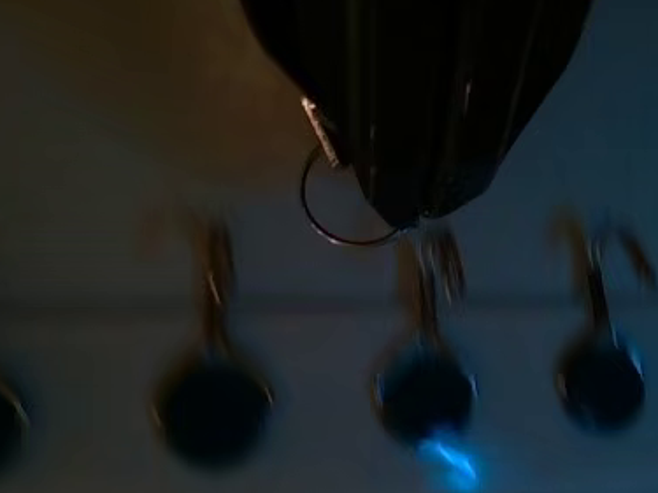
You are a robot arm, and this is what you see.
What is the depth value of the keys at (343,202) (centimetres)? 13.7 cm
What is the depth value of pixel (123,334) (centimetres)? 12.5 cm
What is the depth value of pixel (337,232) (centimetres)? 13.7 cm
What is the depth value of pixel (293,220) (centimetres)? 13.4 cm
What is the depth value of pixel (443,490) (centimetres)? 14.0 cm
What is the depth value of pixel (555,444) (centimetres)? 14.7 cm
